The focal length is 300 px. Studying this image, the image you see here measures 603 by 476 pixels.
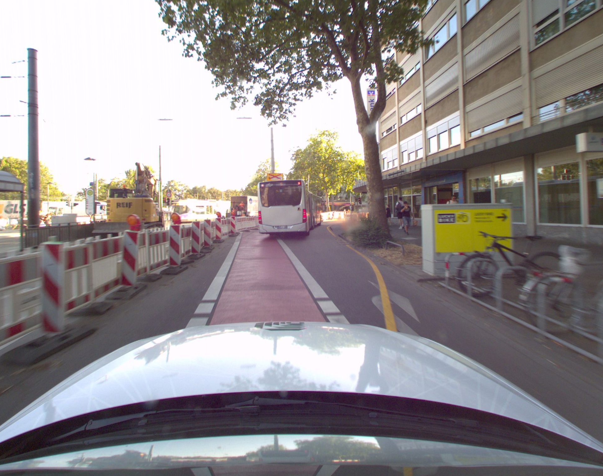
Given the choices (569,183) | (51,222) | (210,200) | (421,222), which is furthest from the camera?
(210,200)

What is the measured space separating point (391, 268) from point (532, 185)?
24.9 ft

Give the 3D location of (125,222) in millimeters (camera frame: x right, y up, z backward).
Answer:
(-9176, 760, -15013)

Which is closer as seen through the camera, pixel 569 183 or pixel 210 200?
pixel 569 183

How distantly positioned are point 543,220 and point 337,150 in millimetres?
37209

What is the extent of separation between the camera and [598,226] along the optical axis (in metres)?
9.85

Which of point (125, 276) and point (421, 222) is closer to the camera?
point (125, 276)

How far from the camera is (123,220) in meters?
15.7

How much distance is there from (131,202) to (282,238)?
845cm

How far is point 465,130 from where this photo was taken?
49.9 feet

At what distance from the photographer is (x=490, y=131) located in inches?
542

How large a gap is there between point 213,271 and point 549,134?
987cm

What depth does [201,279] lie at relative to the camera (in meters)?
6.85

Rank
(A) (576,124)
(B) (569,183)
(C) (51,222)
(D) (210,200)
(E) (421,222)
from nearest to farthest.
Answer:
(E) (421,222) → (A) (576,124) → (B) (569,183) → (C) (51,222) → (D) (210,200)

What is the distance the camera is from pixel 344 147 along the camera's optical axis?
159ft

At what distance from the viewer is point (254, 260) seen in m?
9.36

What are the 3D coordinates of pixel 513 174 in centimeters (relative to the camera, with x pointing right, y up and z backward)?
(865, 265, -1319)

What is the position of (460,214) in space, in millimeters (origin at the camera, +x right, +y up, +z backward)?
(3350, 524, -6812)

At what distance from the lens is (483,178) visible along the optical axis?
14749 millimetres

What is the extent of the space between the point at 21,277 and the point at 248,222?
19144 mm

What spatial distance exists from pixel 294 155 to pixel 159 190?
25.0 metres

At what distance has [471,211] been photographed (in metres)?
6.83

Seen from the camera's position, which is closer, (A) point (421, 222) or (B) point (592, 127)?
(A) point (421, 222)
